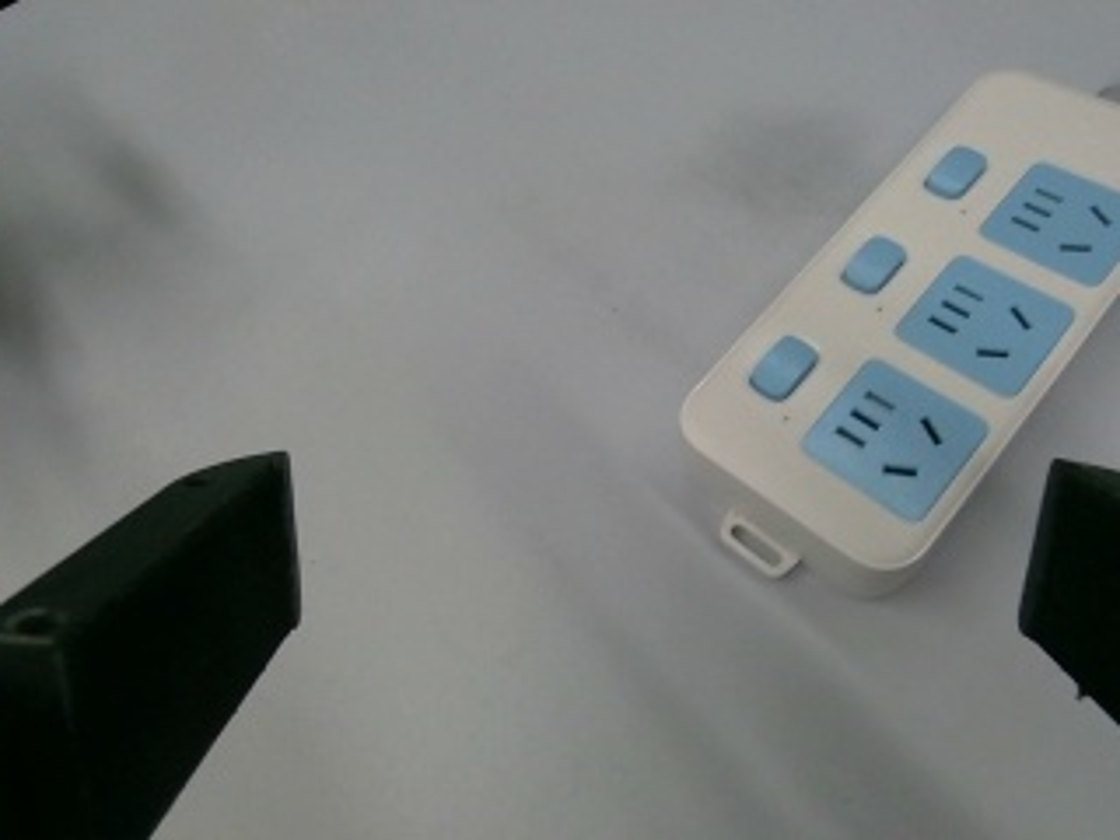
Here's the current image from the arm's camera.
The true length of the power strip located at (855, 411), not its pixel size, is 6.8 inches.
The estimated width of the power strip located at (855, 411) is 2.7 inches.
Seen from the camera, the power strip located at (855, 411) lies at a depth of 7.6 inches.
